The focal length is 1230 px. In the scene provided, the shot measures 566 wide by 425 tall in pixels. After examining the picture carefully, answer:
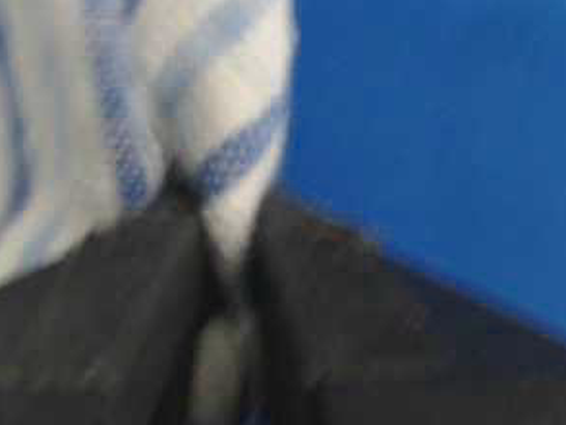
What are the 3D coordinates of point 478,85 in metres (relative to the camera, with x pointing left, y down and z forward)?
(-0.027, -0.018, 0.172)

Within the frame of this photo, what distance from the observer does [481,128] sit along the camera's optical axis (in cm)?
17.2

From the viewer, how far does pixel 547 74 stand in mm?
173

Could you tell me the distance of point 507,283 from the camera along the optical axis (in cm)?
17.3

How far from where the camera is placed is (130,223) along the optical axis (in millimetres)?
129

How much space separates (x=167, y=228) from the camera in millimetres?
129

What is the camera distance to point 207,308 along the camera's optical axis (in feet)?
0.472

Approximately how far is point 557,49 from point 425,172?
0.025m

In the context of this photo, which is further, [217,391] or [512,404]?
[217,391]

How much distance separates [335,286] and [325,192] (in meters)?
0.066

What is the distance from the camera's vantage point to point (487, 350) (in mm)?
97

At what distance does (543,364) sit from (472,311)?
0.63 inches

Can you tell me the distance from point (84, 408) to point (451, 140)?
9.5 centimetres

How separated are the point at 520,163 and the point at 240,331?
55 millimetres

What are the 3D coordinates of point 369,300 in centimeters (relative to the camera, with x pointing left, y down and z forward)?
(-0.7, 0.7, 10.6)

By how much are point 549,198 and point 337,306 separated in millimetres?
79

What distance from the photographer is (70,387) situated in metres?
0.090

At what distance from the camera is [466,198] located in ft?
0.565

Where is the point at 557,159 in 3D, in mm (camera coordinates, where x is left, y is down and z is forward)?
(-38, -7, 173)
